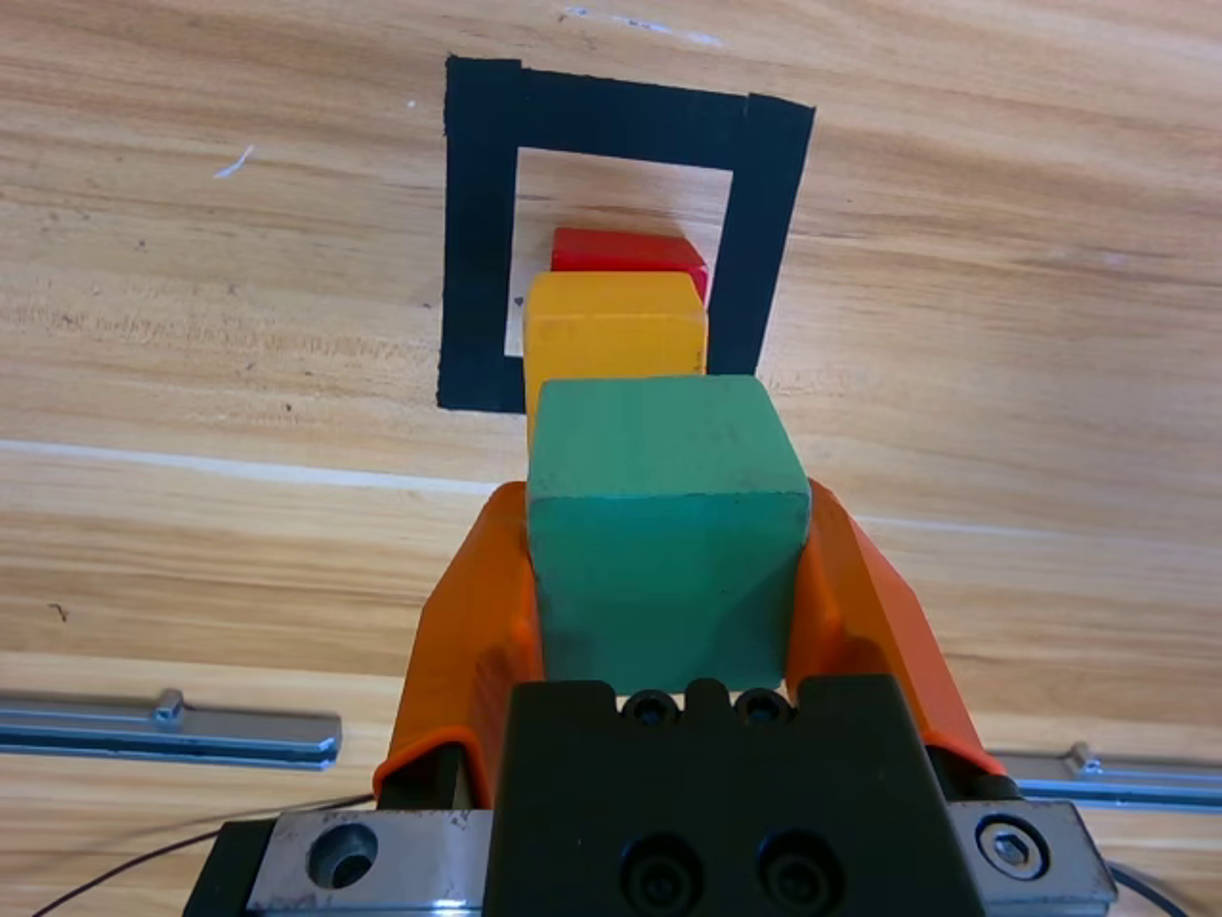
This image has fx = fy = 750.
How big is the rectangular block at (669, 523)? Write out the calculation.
True span ≈ 5.3 cm
Endpoints: (664, 379), (675, 690)
Apparent span = sqrt((675 - 664)^2 + (690 - 379)^2) = 311 px
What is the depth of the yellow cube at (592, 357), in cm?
15.9
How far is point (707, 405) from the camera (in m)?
0.127
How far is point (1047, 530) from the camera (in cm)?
28.0
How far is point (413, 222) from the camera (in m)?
0.220
